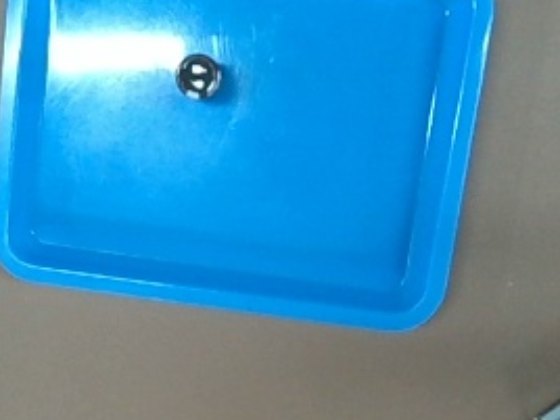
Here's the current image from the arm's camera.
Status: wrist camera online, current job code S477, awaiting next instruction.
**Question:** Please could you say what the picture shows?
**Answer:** The picture shows a blue tray with rounded corners, seen from above, holding one small round black object with bright reflections on it.

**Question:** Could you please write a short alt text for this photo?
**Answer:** A small, shiny black round object sits in a blue tray on a brownish-grey surface.

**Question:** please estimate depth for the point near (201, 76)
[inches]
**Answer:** 21.5

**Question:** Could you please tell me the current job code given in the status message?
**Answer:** The current job code is S477.

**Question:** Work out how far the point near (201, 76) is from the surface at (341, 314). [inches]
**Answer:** 7.8

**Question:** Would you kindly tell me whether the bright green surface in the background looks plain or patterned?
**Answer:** The background surface is actually brownish-grey rather than bright green, and it looks mostly plain.

